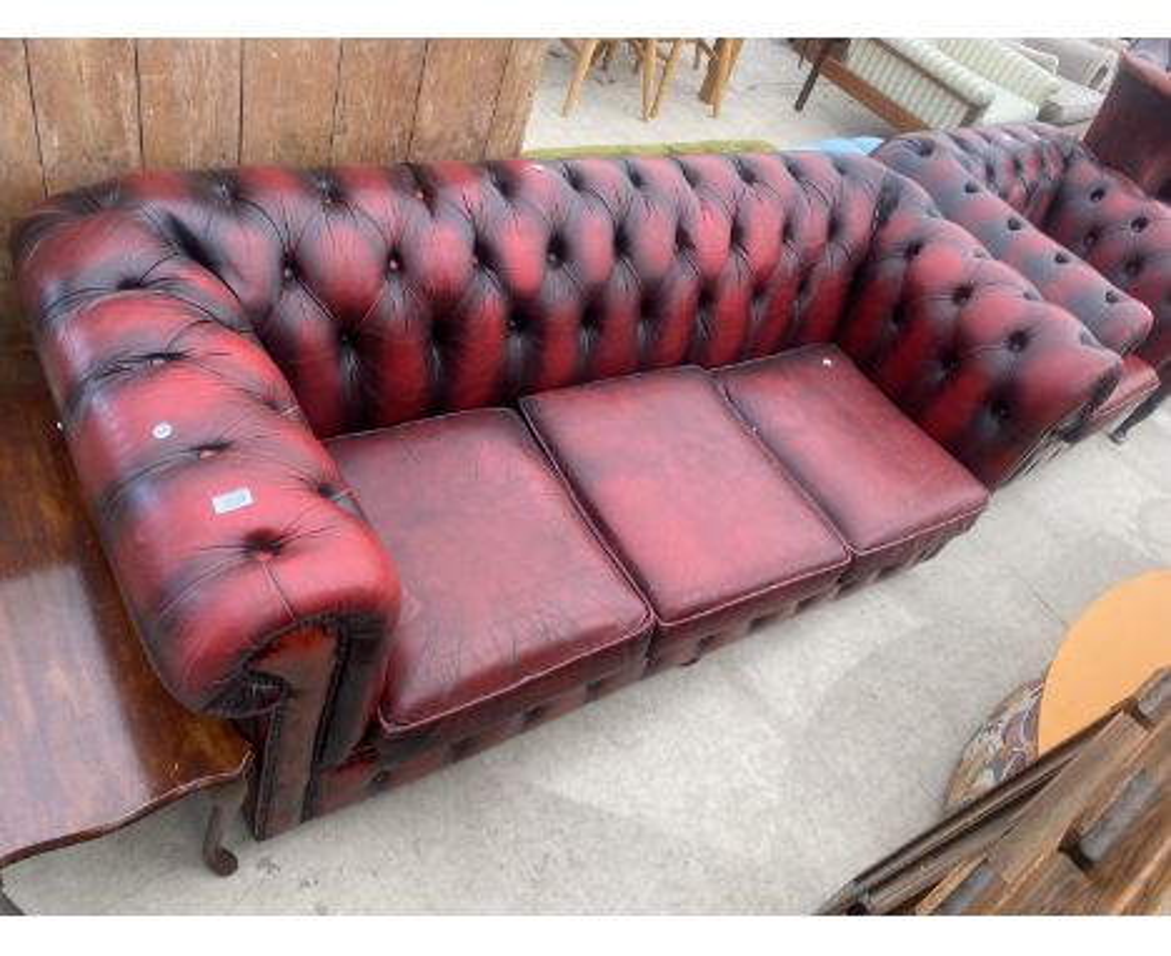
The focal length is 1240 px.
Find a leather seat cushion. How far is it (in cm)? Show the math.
Location: (486, 574)
Edges: (421, 421), (539, 701)
Size in the image = sqrt((539 - 421)**2 + (701 - 421)**2) = 304 px
True size ~ 49.8 cm
Distance from the camera = focal length * true size / size in the image = 1240 * 49.8 / 304 = 203.1 cm
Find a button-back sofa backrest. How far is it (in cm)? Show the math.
Location: (484, 266)
Edges: (26, 266), (927, 206)
Size in the image = sqrt((927 - 26)**2 + (266 - 206)**2) = 903 px
True size ~ 157.5 cm
Distance from the camera = focal length * true size / size in the image = 1240 * 157.5 / 903 = 216.3 cm
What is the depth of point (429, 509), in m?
2.069
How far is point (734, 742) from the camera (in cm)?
239.4
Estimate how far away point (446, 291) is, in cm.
209.1
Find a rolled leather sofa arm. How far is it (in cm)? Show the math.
Location: (203, 474)
Edges: (58, 208), (349, 744)
Size in the image = sqrt((349 - 58)**2 + (744 - 208)**2) = 610 px
True size ~ 79.0 cm
Distance from the camera = focal length * true size / size in the image = 1240 * 79.0 / 610 = 160.6 cm
